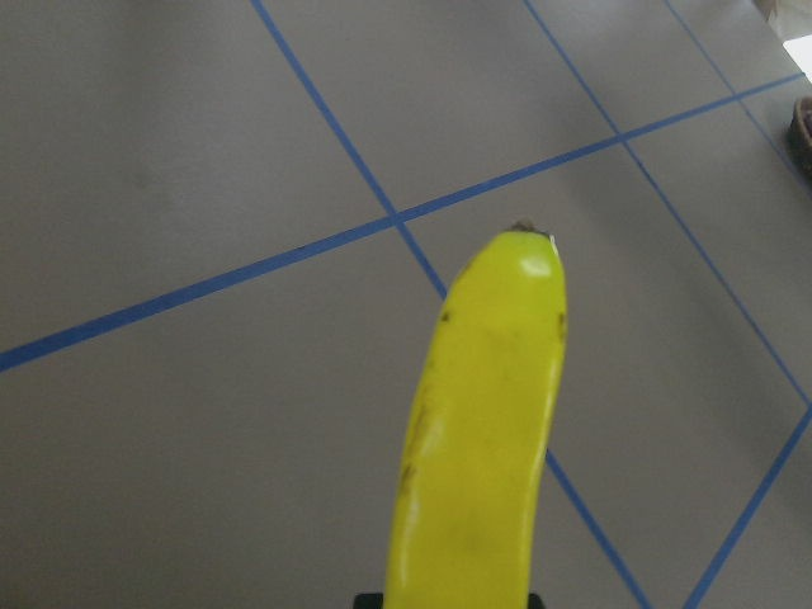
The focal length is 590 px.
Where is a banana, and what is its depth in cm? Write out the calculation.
Position in the image: (484, 406)
Opposite edges: (413, 409), (548, 429)
Span in pixels = √((548 − 413)² + (429 − 409)²) = 136 px
Physical span ≈ 3.1 cm
Depth = focal length × physical span ÷ span in pixels = 590 × 3.1 ÷ 136 = 13.4 cm
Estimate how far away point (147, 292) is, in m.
0.373
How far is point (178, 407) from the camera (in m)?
0.354
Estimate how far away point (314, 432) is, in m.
0.388
